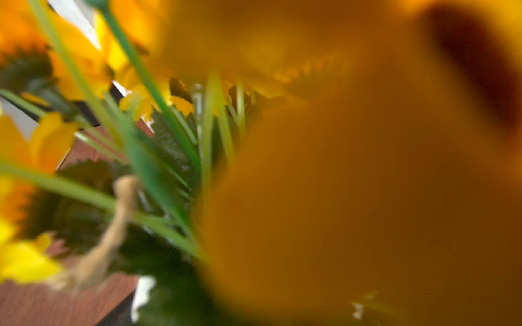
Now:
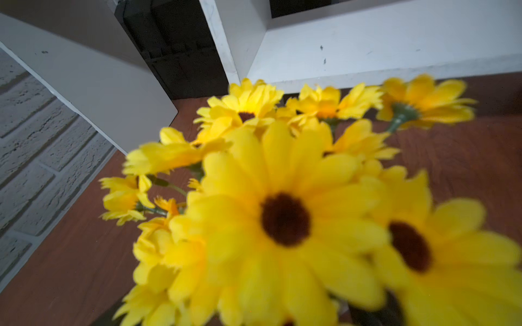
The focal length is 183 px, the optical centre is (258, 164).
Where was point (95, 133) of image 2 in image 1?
out of view
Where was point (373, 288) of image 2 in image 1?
moved
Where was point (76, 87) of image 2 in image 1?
out of view
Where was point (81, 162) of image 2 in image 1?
out of view
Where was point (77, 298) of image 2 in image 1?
out of view
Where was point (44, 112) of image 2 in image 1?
out of view
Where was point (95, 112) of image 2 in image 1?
out of view
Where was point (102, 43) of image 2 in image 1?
out of view
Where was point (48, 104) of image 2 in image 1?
out of view
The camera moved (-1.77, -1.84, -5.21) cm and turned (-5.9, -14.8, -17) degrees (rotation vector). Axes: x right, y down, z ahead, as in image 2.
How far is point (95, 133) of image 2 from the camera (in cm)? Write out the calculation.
Same point in image 1: out of view, so can't triangulate
Depth by eye ≈ 43.5 cm
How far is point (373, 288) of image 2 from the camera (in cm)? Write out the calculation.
Same point in image 1: it moved, so can't triangulate
Depth by eye ≈ 3.9 cm
